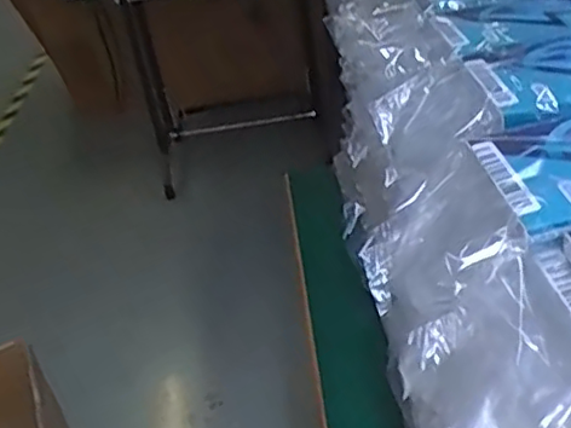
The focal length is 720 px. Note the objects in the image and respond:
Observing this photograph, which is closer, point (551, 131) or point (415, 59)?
point (551, 131)

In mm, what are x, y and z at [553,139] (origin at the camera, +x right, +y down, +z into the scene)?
(117, -33, 304)

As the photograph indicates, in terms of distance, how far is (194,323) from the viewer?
2.399 m

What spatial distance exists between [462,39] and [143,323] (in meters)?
2.056

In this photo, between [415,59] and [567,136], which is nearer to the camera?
[567,136]

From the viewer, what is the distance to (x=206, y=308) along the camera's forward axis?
2390 mm

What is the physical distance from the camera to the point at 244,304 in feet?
7.816

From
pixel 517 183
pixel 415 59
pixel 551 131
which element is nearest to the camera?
pixel 517 183

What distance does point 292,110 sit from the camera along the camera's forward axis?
87.68 inches

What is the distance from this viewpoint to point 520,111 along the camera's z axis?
32.5 centimetres

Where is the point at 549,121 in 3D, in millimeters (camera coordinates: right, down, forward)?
(120, -42, 316)

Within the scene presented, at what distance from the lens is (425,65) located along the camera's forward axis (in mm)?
389

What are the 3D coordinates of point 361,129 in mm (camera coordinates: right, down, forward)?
(60, -66, 567)

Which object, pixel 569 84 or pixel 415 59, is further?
pixel 415 59

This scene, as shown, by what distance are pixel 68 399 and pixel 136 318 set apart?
0.302 metres

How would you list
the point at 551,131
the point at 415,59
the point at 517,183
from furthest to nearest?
the point at 415,59 > the point at 551,131 > the point at 517,183

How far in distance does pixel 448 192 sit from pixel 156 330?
2148mm

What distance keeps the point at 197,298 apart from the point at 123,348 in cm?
27.1

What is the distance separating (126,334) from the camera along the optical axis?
2.356 m

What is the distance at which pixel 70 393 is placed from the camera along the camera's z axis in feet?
7.731

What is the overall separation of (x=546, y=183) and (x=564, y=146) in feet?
0.100

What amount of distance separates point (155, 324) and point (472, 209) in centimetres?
218.6

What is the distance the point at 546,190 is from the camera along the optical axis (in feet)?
0.905
